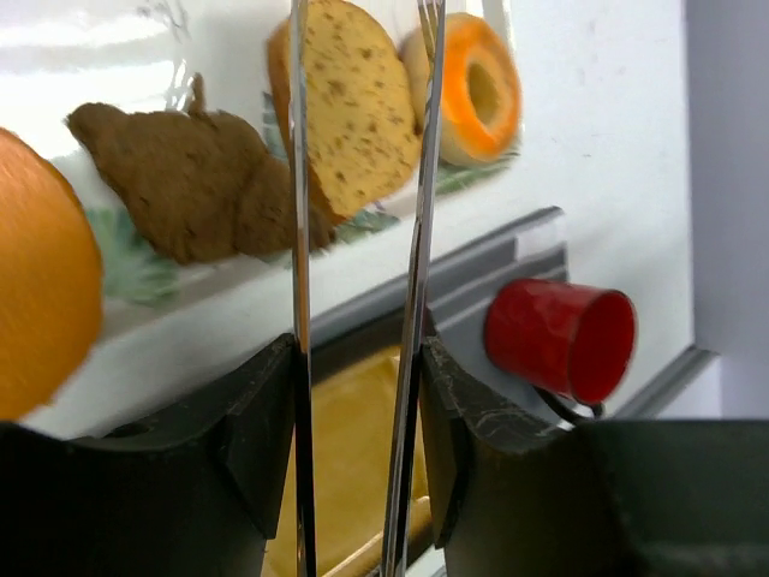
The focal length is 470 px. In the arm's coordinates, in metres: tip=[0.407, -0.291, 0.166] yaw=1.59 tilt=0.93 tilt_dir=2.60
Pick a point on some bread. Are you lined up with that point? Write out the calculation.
Bread: at (364, 144)
Where the gripper would land if it went straight down: (219, 292)
Gap right in the image ≈ 0.078 m
Gap up in the image ≈ 0.084 m
Image right, in the arm's axes = (cos(yaw), sin(yaw)) = (cos(1.59), sin(1.59)) = (-0.019, 1.000)
Image up, in the arm's axes = (-sin(yaw), cos(yaw)) = (-1.000, -0.019)
Move = gap right × image right + gap up × image up = 0.078 × (-0.019, 1.000) + 0.084 × (-1.000, -0.019) = (-0.085, 0.076) m
New position = tip + move = (0.407, -0.291) + (-0.085, 0.076) = (0.322, -0.215) m
Length of the move = √((-0.085)² + 0.076²) = 0.114 m
Lined up (within 0.02 m)? 0.114 ≥ 0.02, so no
